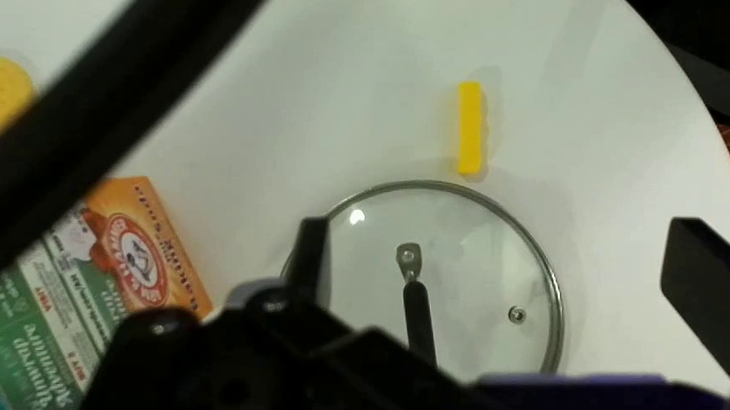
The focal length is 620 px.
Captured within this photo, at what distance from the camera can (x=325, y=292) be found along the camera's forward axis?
0.472ft

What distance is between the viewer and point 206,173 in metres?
0.371

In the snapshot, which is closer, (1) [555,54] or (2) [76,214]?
(2) [76,214]

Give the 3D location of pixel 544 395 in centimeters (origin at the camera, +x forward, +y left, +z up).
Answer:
(9.4, -2.7, -2.9)

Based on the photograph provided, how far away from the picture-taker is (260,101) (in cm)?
36.6

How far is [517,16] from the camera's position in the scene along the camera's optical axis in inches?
14.08

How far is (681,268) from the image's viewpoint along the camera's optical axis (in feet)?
0.495

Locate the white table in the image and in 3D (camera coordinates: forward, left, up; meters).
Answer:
(340, 77), at (0.364, 0.014, 0.076)

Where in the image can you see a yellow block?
[469, 127]

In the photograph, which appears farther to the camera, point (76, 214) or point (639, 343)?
point (639, 343)

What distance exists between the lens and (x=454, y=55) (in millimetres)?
361

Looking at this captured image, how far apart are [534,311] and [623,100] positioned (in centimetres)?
13.6

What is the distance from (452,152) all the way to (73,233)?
207 mm

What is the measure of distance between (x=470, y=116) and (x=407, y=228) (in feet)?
0.249

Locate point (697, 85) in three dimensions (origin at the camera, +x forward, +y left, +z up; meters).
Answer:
(1.036, -0.569, 0.205)

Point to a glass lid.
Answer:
(480, 246)

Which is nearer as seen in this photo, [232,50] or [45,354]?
[45,354]

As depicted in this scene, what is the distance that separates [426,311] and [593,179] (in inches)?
5.38

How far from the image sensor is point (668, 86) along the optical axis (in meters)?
0.358

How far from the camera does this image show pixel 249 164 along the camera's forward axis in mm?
370
